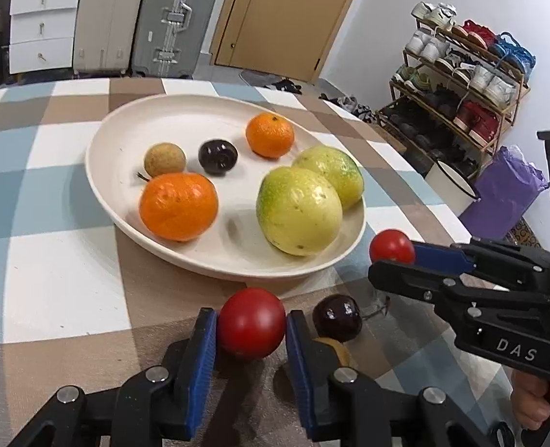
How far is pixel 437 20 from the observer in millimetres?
1313

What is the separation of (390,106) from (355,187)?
1.985 meters

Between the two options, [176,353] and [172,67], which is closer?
[176,353]

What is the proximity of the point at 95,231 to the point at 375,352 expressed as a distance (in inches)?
8.40

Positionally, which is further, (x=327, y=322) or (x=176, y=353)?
(x=327, y=322)

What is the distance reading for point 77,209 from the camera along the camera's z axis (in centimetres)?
18.3

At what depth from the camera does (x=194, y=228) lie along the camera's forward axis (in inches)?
6.97

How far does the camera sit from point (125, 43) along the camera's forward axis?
52.16 inches

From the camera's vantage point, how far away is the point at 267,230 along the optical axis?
8.05 inches

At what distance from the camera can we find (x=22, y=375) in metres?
0.096

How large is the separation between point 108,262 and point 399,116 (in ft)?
6.689

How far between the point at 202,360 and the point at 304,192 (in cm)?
13.3

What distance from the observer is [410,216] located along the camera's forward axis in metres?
0.352

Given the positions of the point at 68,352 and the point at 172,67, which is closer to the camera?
the point at 68,352

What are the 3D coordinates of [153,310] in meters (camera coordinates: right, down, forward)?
(-0.070, 0.050, 0.157)

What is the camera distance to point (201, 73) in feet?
6.460

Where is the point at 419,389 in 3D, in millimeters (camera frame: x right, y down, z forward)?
(111, 120, 179)

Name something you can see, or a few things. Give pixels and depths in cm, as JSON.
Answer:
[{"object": "longan", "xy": [164, 158], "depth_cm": 21.1}, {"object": "dark plum", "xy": [336, 317], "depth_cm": 17.3}, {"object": "red tomato", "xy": [251, 330], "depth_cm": 12.8}, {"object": "cream plate", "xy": [104, 178], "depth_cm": 19.1}]
